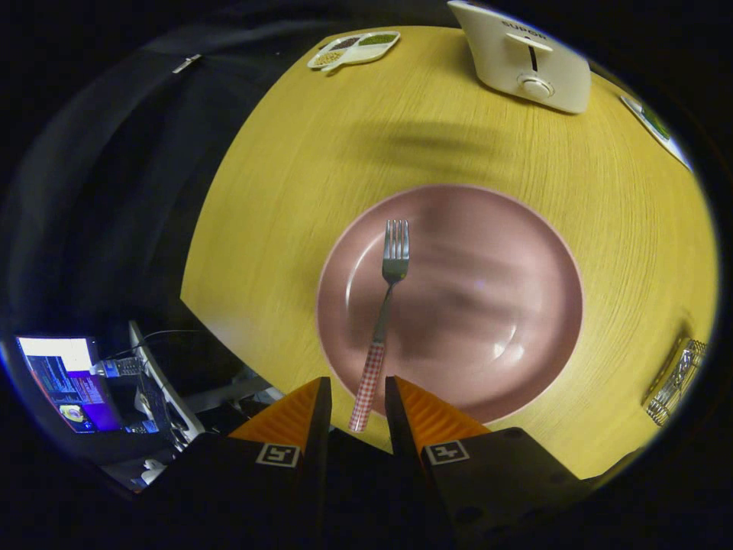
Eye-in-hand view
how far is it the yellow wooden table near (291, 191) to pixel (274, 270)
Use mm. Around 110 millimeters.
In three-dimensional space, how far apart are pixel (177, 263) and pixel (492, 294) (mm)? Around 951 millimeters.
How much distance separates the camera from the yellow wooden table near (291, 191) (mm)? Around 274 millimeters.
